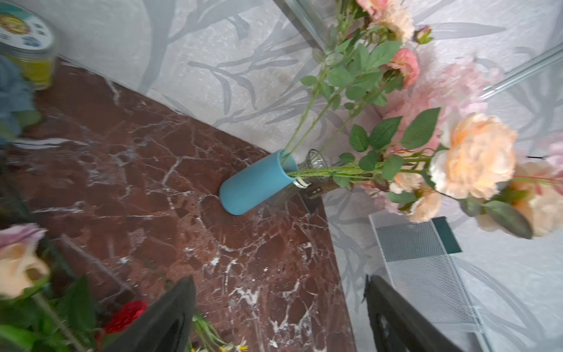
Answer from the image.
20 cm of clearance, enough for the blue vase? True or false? True.
